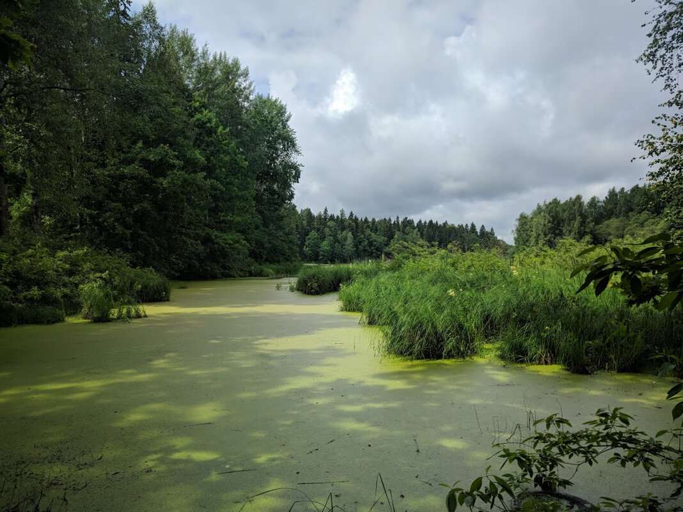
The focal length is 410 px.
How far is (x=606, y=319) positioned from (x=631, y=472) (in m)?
2.07

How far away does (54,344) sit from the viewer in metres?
3.56

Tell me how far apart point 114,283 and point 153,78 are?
5.47m

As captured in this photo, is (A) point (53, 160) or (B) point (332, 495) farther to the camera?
(A) point (53, 160)

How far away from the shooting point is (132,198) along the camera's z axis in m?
9.91

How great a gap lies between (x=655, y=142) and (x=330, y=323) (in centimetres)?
517

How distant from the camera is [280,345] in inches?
143

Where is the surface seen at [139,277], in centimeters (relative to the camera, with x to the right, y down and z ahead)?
(-338, 35, 690)

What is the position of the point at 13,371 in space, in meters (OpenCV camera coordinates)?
(-2.18, 0.77, 2.74)

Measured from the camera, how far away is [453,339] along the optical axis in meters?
3.34

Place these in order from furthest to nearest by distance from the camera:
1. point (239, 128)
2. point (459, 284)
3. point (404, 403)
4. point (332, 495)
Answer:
point (239, 128) → point (459, 284) → point (404, 403) → point (332, 495)

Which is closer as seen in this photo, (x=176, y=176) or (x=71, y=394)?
(x=71, y=394)

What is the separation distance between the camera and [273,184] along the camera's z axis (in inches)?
846

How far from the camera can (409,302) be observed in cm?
419

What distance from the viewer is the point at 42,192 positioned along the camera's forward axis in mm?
6496

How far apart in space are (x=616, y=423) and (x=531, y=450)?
0.64 meters

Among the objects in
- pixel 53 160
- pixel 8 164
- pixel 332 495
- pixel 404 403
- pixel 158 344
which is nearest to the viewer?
pixel 332 495

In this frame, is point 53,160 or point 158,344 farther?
point 53,160

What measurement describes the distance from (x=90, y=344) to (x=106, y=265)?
134 inches

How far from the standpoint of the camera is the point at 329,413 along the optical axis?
206 cm

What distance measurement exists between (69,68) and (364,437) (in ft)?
23.0

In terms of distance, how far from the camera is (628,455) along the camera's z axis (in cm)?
103

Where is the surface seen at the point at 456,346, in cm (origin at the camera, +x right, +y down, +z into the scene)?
(94, 74, 338)
